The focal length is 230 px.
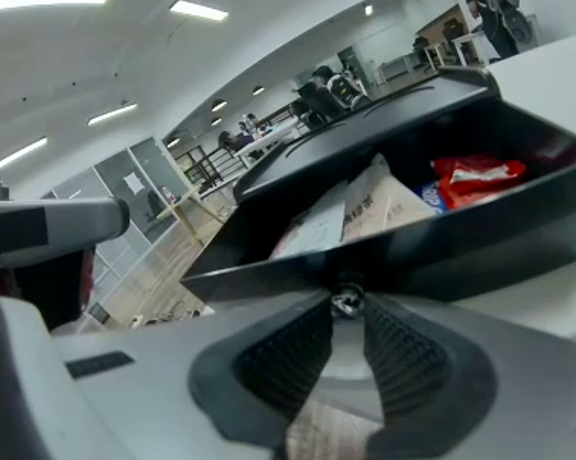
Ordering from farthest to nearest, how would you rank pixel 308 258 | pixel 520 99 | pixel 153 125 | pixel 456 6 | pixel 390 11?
pixel 153 125, pixel 390 11, pixel 456 6, pixel 520 99, pixel 308 258

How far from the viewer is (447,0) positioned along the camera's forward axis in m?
2.194

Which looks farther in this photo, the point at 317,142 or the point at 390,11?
the point at 390,11

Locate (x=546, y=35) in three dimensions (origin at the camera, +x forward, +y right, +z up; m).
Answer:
(0.947, 2.934, 2.179)

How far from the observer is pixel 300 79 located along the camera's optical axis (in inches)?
178.76

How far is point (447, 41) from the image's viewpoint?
112.62 inches

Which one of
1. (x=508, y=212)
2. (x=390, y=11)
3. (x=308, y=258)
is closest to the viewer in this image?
(x=508, y=212)

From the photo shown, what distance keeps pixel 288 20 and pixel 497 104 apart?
4683 millimetres

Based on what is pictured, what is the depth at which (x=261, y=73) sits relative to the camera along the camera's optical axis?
453.4cm

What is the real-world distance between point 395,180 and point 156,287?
335.5 centimetres

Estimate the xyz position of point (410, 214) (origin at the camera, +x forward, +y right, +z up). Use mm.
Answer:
(128, 74, 8)

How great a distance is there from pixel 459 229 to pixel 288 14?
4.767 meters

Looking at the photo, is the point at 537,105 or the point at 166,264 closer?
the point at 537,105

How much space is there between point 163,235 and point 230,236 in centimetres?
566.7

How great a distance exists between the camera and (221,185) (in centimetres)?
542.1

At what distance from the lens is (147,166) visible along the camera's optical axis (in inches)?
202.25

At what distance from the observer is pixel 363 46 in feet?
13.523

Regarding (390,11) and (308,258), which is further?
(390,11)

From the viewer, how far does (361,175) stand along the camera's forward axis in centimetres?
16.7

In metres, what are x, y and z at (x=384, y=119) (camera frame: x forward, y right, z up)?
(0.163, 0.078, 0.091)

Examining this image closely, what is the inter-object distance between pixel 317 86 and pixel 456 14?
11.482 feet

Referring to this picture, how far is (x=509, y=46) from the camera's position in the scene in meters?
1.188

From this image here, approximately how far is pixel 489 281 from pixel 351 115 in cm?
24.0
